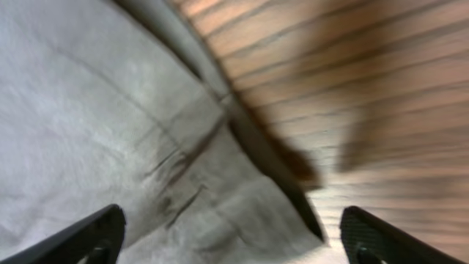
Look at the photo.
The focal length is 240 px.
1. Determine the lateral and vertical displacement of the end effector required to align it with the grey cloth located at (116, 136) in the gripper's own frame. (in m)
0.066 to the left and 0.012 up
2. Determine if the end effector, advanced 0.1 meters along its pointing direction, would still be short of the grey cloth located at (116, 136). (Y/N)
N
